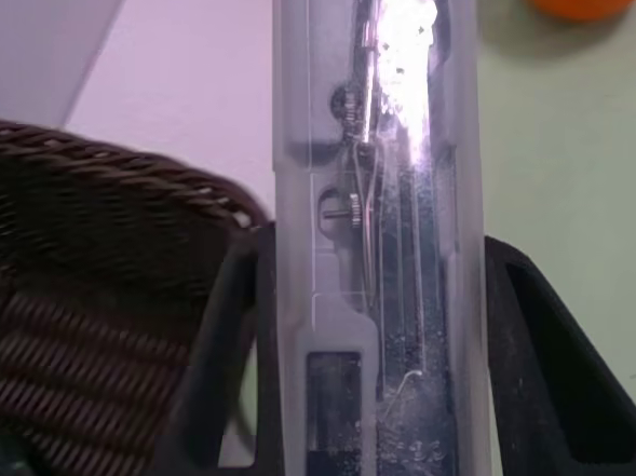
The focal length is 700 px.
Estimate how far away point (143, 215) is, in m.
0.29
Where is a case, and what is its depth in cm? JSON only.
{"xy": [377, 137], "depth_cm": 14.9}
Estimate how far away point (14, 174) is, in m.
0.30
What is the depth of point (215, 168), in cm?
39.0
